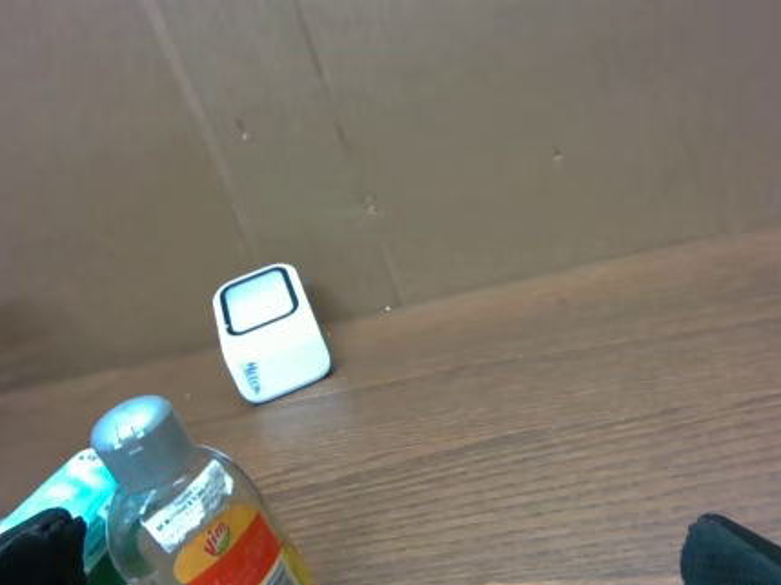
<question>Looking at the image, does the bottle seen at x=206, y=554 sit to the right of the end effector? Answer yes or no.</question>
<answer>No.</answer>
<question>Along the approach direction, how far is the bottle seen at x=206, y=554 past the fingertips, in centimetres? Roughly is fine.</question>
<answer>10 cm.</answer>
